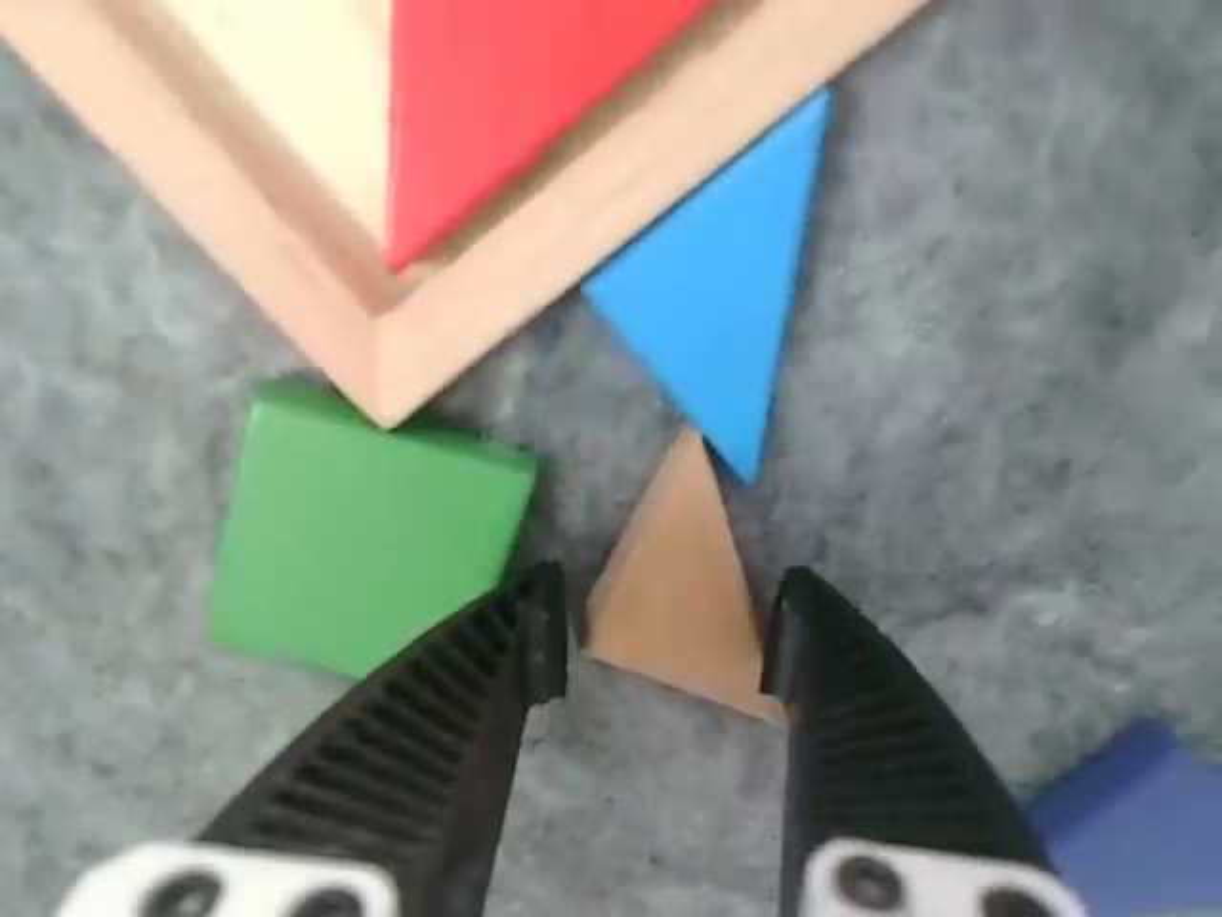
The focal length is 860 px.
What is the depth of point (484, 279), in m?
0.101
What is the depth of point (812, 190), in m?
0.110
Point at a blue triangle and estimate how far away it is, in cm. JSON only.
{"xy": [728, 304], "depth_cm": 10.5}
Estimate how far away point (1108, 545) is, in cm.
13.0
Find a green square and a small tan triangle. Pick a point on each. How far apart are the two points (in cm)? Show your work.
Green square: pixel (371, 556), depth: about 11.4 cm
Small tan triangle: pixel (678, 587), depth: about 12.1 cm
Gap in the image plane: about 4.2 cm
Depth gap = 12.1 - 11.4 = 0.7 cm
Straight-line distance = sqrt(gap in the image plane^2 + depth gap^2) = sqrt(4.2^2 + 0.7^2) = 4.3 cm
